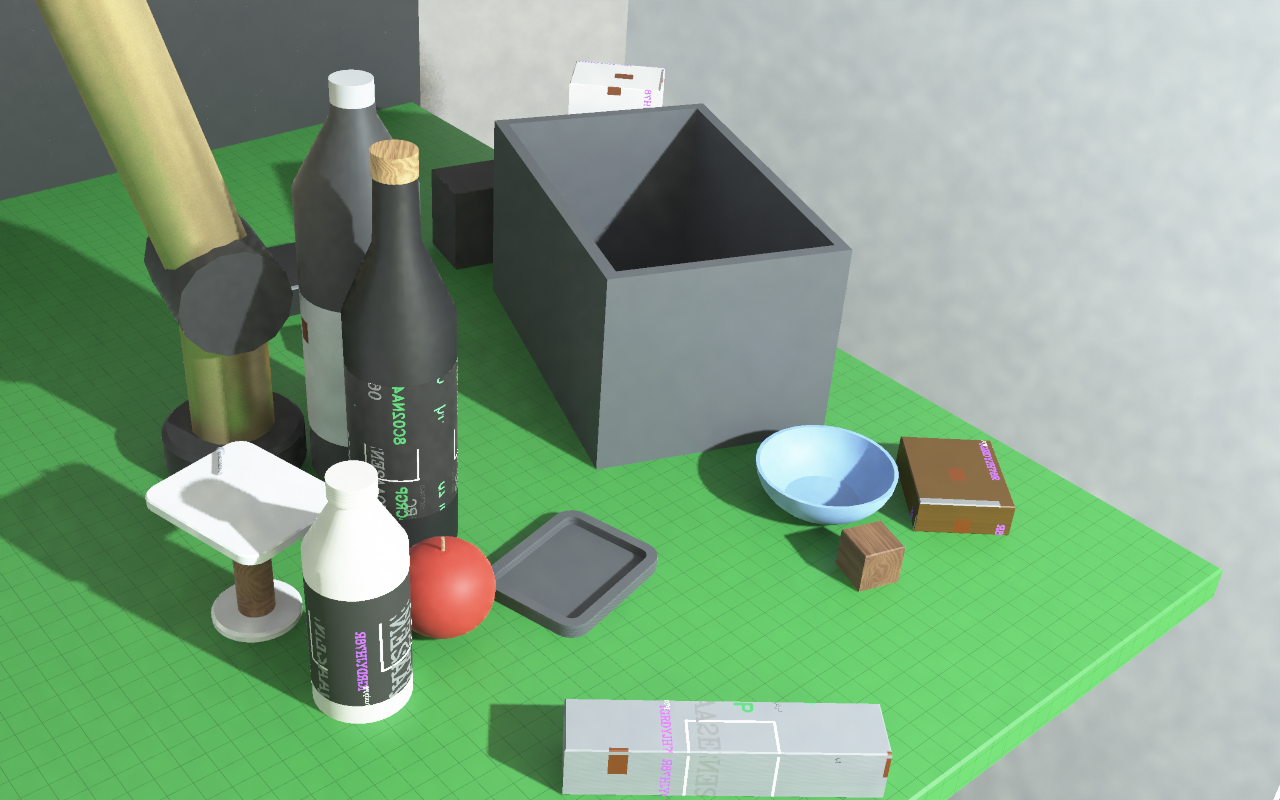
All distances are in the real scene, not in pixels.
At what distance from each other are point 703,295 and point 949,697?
0.342 metres

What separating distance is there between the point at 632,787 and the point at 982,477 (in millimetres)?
408

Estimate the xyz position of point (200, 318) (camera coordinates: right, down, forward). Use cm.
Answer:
(-30.2, -5.6, 99.6)

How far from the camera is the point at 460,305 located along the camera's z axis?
1.344 meters

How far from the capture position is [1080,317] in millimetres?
1544

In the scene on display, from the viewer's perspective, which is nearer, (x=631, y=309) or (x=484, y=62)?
(x=631, y=309)

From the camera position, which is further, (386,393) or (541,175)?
(541,175)

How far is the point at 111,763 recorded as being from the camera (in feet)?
2.832

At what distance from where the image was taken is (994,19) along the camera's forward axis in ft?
4.937

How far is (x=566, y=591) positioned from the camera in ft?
3.327

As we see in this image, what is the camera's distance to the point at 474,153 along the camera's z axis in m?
1.630

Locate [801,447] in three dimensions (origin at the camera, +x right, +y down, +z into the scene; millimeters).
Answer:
(128, 38, 1151)

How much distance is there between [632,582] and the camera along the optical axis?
1.016 metres

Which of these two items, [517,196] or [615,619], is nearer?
[615,619]

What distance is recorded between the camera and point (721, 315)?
1.104m

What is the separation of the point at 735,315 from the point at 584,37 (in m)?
2.795

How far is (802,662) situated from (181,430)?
49.3cm
